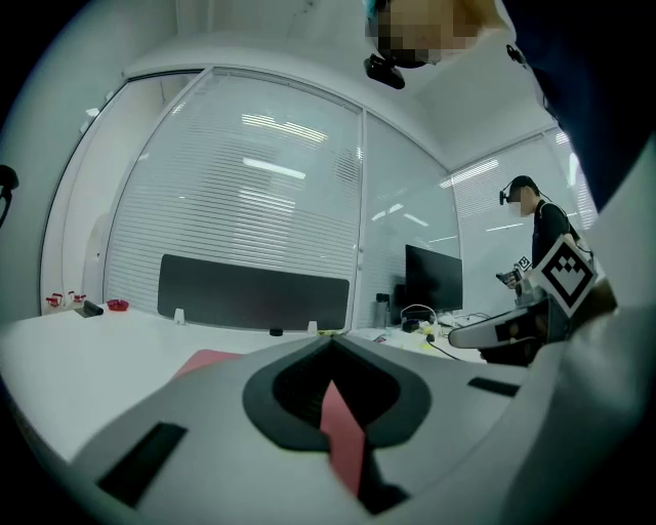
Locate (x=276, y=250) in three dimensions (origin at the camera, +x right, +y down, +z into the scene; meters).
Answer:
(-0.225, -0.047, 0.636)

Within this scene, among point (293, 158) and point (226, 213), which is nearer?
point (226, 213)

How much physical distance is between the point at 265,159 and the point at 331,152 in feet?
1.267

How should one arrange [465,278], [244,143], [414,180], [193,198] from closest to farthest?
[193,198]
[244,143]
[414,180]
[465,278]

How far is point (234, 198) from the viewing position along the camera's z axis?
0.577 metres

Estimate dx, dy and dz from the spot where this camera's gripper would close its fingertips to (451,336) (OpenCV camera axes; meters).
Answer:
(0.138, 0.036, 0.035)

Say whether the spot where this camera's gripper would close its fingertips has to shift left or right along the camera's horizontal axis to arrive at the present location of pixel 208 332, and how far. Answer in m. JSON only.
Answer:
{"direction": "left", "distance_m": 0.430}

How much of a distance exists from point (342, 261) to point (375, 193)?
499mm

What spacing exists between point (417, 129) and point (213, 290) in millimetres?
2285

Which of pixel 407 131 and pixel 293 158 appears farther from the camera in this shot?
pixel 407 131

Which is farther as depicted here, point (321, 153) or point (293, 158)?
point (321, 153)

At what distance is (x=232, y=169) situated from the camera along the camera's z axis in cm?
57.5

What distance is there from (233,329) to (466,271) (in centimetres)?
194.3

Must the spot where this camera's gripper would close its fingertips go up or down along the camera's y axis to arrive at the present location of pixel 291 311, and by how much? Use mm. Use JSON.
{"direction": "down", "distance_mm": 149}

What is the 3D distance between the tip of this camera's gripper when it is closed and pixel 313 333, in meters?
0.571

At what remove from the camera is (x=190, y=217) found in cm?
49.4

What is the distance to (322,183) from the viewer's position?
0.753 metres

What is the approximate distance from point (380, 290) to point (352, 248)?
29.4 centimetres

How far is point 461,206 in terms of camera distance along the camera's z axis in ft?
4.450

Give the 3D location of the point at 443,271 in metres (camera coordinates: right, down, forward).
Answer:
(0.724, 0.060, 0.848)

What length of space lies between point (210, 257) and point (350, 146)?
101.1cm

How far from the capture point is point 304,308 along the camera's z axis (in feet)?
2.058

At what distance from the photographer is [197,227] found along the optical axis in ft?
1.664

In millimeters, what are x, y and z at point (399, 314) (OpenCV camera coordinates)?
(410, 308, 832)

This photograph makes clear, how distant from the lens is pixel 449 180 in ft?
4.701

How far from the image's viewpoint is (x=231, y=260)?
558 millimetres

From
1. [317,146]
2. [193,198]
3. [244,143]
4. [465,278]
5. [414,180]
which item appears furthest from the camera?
[465,278]
